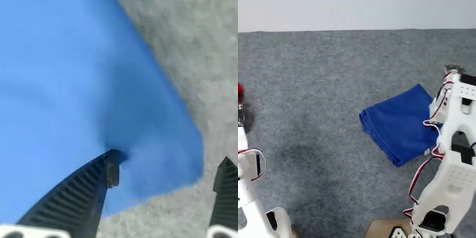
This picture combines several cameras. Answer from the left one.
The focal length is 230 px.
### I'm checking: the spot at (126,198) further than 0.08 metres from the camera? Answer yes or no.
yes

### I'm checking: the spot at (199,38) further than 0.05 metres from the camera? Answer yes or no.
yes

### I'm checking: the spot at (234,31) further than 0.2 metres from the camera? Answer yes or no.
no

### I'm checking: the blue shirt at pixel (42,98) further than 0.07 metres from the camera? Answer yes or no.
yes

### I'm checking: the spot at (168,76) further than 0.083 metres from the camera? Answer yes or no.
yes

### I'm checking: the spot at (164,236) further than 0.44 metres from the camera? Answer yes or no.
no

